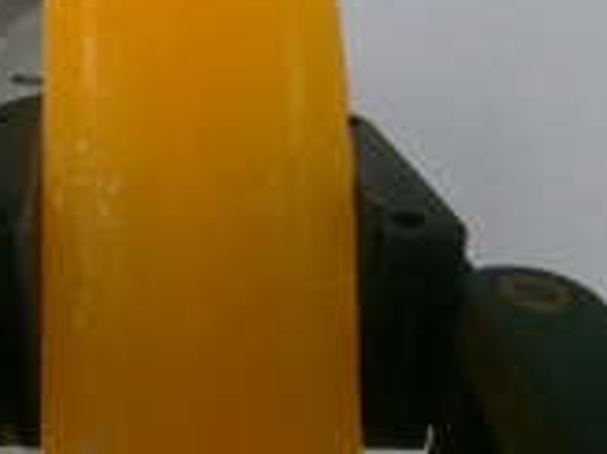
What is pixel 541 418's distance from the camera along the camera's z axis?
0.067 meters

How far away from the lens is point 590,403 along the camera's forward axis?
0.228ft

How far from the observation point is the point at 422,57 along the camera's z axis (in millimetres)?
222

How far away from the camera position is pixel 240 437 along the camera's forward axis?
0.266 ft

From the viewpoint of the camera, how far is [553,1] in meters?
0.230

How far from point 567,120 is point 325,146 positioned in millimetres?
155

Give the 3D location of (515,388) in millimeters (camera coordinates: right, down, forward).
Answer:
(16, 13, 71)

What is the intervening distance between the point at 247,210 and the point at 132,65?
0.063 ft

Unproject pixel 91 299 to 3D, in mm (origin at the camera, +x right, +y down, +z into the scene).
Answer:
(-21, 7, 79)

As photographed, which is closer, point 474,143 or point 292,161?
point 292,161

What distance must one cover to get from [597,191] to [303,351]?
162mm

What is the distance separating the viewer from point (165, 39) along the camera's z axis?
8.3 centimetres

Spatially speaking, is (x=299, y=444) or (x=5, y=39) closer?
(x=299, y=444)

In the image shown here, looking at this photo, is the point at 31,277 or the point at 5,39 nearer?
the point at 31,277

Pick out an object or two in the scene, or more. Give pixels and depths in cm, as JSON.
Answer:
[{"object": "slab", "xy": [199, 20], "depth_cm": 8.4}]

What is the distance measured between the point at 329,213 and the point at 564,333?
0.024 metres

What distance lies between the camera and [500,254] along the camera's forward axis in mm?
221

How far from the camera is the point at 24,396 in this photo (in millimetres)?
80
